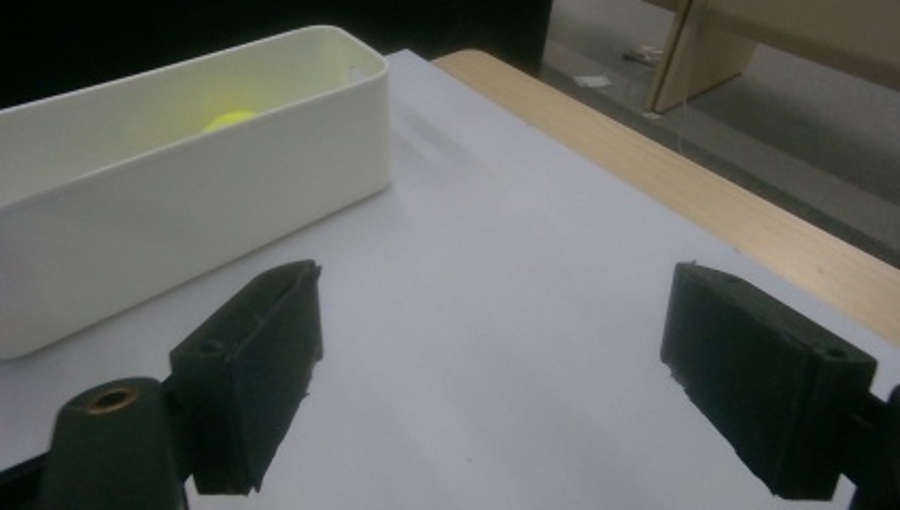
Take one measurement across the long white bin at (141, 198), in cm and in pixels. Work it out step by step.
Actual span ≈ 13.0 cm
Edge pixels: (156, 71), (209, 268)
Span in pixels = sqrt((209 - 156)^2 + (268 - 71)^2) = 204 px
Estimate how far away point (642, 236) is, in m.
0.32
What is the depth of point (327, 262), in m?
0.31
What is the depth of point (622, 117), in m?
1.64
